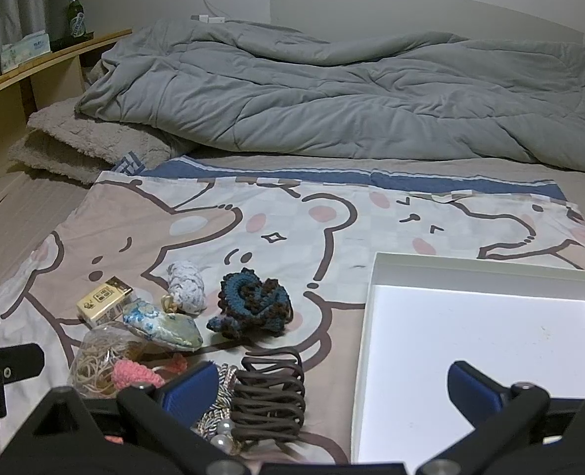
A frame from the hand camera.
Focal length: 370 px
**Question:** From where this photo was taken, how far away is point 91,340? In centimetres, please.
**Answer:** 36.2

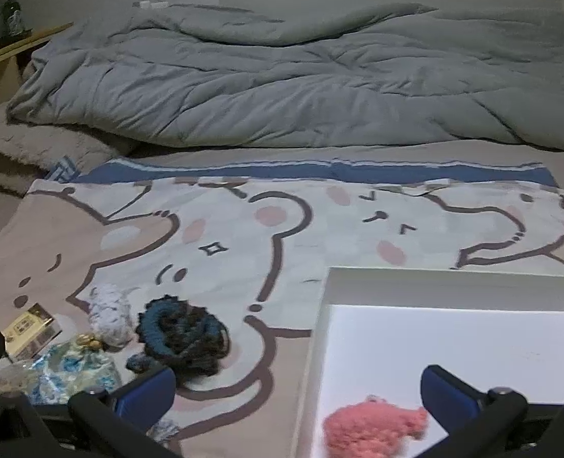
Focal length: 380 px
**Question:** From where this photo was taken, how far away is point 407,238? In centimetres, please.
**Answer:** 46.7

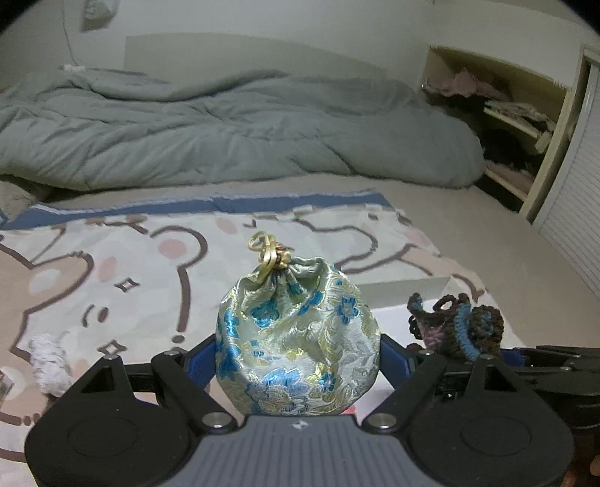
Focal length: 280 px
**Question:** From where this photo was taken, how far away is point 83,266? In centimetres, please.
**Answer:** 32.0

